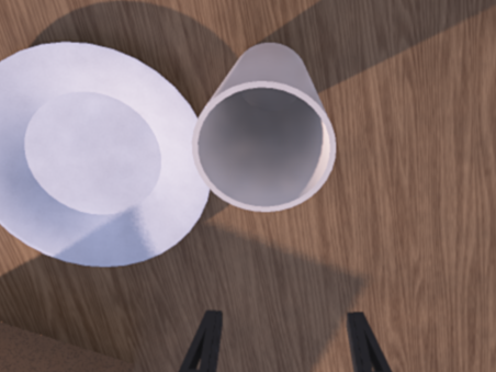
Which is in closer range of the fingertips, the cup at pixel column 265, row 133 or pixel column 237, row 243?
The cup at pixel column 265, row 133
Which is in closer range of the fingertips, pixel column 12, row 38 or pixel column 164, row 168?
Pixel column 164, row 168
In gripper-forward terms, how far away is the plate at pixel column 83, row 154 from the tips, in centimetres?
23.3 centimetres
